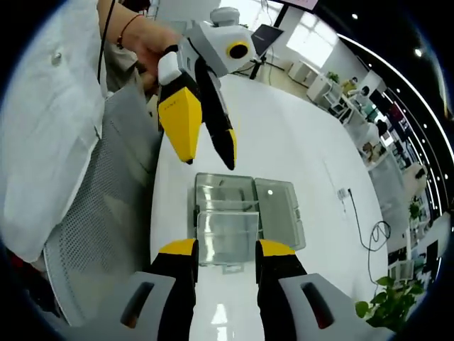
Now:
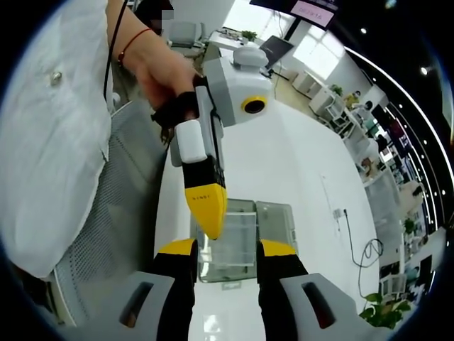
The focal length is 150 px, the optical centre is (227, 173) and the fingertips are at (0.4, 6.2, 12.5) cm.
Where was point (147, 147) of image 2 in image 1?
[144, 134]
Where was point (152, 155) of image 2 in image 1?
[149, 143]
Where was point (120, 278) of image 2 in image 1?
[120, 273]
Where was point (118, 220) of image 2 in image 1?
[114, 207]
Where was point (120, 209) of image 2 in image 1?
[115, 195]
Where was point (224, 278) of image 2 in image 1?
[225, 261]
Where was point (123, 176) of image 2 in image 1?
[118, 161]
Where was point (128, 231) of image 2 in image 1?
[124, 220]
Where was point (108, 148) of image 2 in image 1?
[102, 128]
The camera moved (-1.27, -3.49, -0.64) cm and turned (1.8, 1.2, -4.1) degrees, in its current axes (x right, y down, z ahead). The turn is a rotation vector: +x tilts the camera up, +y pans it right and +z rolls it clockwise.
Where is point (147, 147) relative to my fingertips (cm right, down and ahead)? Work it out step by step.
Match in image 1: (144, 134)
Lens distortion: too large to triangulate
Depth ≈ 28.4 cm
Right of the camera ≈ -16.9 cm
Down from the camera ≈ -5.6 cm
From the fingertips = (right, down, depth) − fingertips = (-16.9, -5.6, 28.4) − (0.4, 6.2, 12.5) = (-17.3, -11.8, 15.9) cm
Is that point where the fingertips would close? no
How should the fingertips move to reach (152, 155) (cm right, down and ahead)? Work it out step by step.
Match in image 1: (149, 143)
Lens distortion: too large to triangulate
Depth ≈ 30.5 cm
Right of the camera ≈ -16.9 cm
Down from the camera ≈ -4.1 cm
From the fingertips = (right, down, depth) − fingertips = (-16.9, -4.1, 30.5) − (0.4, 6.2, 12.5) = (-17.3, -10.3, 18.0) cm
Is that point where the fingertips would close? no
